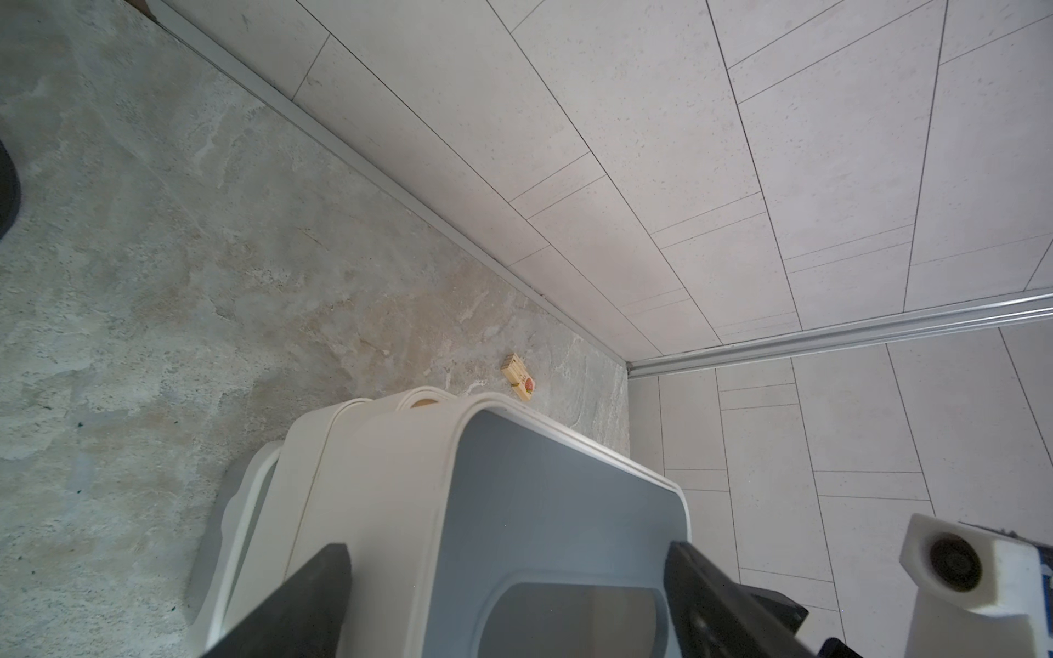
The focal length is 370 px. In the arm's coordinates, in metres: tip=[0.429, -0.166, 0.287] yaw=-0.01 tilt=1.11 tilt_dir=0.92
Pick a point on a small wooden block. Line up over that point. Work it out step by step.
Small wooden block: at (519, 378)
Going straight down, the gripper lands at: (271, 519)
Error right in the image ≈ 0.310 m
Error up in the image ≈ 0.144 m
Image right, in the arm's axes = (cos(yaw), sin(yaw)) = (cos(-0.01), sin(-0.01)) = (1.000, -0.010)
Image up, in the arm's axes = (-sin(yaw), cos(yaw)) = (0.010, 1.000)
Move = error right × image right + error up × image up = 0.310 × (1.000, -0.010) + 0.144 × (0.010, 1.000) = (0.311, 0.141) m
Target = tip + move = (0.429, -0.166) + (0.311, 0.141) = (0.740, -0.025) m
Distance to move = √(0.311² + 0.141²) = 0.341 m
Already lined up (within 0.02 m)? 0.341 ≥ 0.02, so no
